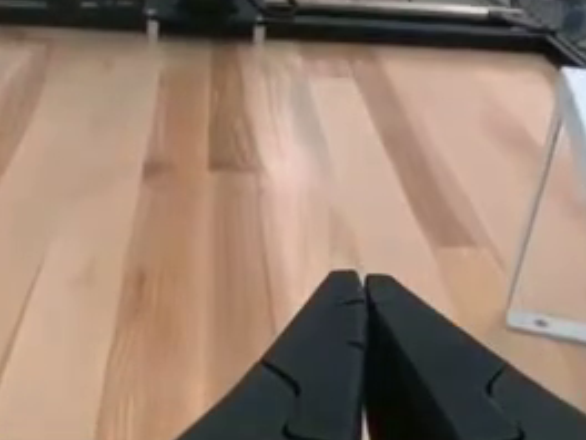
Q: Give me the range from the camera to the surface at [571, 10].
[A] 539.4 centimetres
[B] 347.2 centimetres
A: [B]
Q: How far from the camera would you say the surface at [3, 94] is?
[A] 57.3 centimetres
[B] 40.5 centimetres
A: [A]
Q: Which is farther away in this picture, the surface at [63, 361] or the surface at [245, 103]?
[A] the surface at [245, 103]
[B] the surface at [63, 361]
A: [A]
